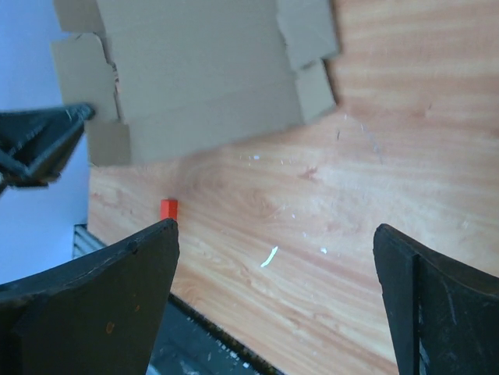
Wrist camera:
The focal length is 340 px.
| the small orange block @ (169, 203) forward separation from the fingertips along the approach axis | 196 millimeters. |
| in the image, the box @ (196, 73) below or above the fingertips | Above. |
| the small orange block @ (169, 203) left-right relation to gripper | Left. |
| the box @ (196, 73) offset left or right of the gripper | 84 millimeters left. |
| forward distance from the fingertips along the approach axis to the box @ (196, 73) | 207 millimeters. |
